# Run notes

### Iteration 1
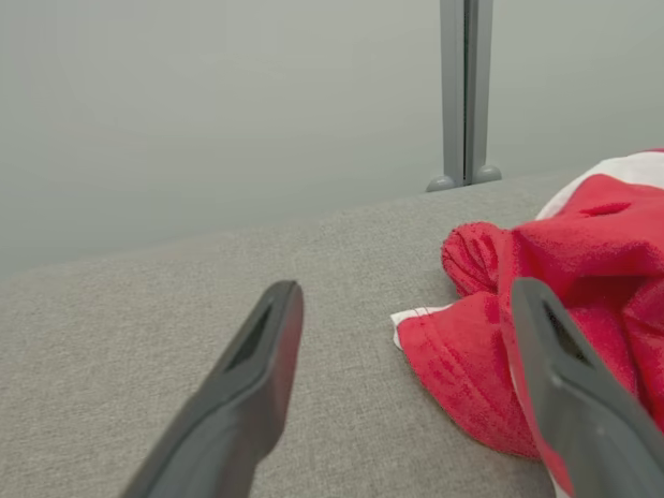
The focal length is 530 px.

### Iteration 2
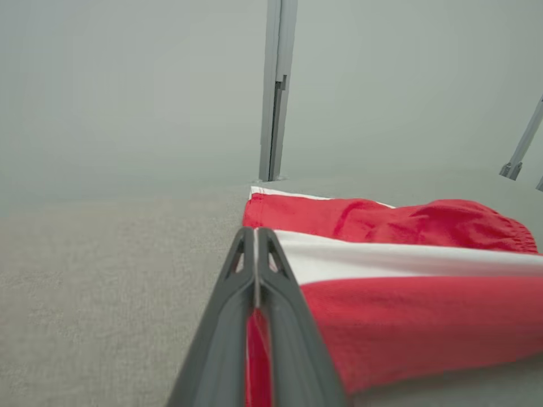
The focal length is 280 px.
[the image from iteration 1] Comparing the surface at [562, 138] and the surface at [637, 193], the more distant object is the surface at [562, 138].
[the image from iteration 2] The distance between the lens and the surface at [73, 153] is 57.6 cm.
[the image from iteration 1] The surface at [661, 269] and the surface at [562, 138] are 66.3 cm apart.
